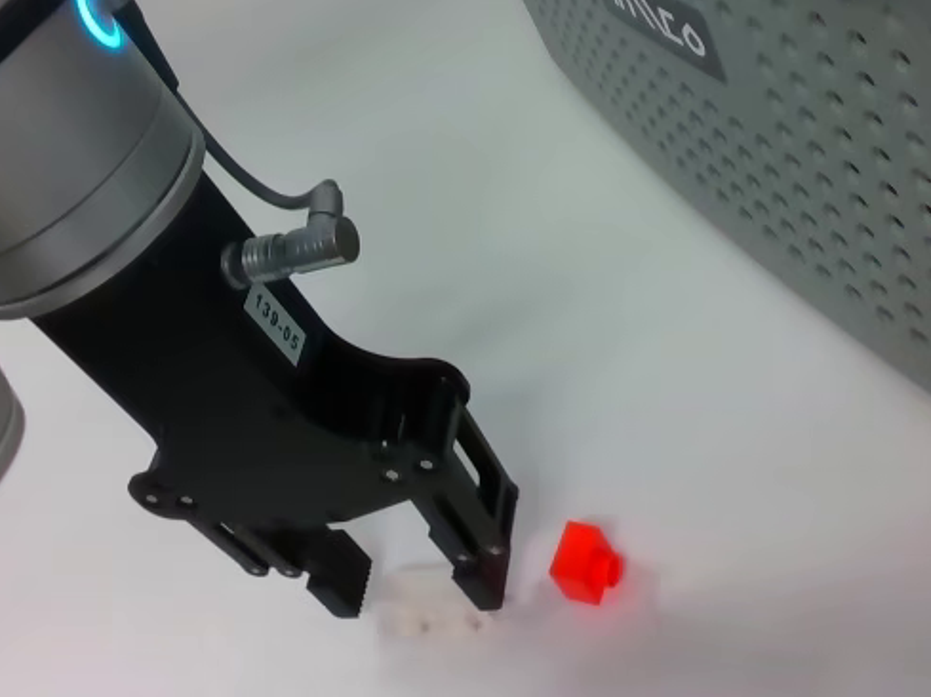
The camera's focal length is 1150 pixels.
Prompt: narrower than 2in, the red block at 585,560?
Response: yes

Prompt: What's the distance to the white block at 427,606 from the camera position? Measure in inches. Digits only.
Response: 12.7

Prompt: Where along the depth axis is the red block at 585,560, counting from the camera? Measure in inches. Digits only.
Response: 11.7

